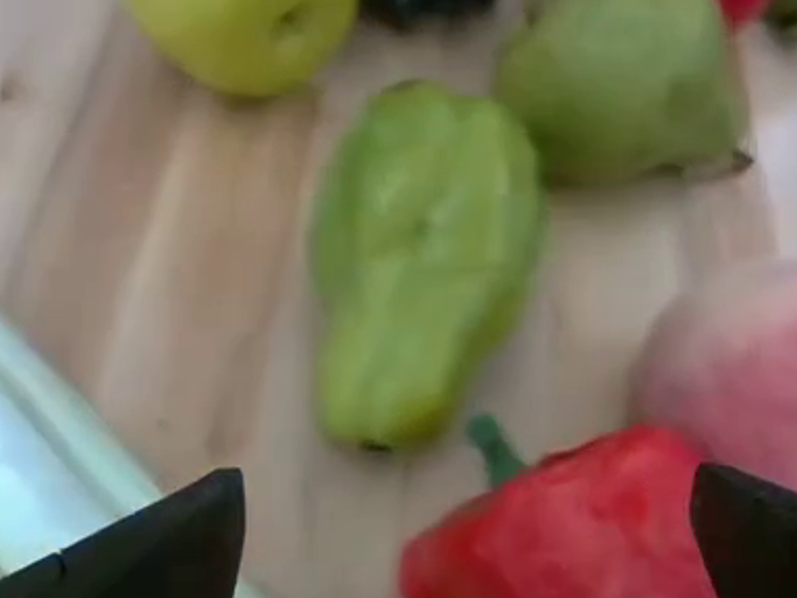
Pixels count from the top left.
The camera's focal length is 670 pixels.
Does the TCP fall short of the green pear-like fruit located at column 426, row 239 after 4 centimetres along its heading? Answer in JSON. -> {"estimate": true}
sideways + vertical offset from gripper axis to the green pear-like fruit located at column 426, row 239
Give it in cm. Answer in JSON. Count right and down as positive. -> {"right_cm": -0.5, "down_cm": -3.1}
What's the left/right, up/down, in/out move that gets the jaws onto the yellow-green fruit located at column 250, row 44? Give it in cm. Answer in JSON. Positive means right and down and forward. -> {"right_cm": -5.8, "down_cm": -8.2, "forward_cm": 12.9}
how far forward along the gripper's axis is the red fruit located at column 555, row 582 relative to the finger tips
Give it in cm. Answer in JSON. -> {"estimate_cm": 0.8}
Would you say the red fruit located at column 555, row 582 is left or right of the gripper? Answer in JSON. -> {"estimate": "right"}
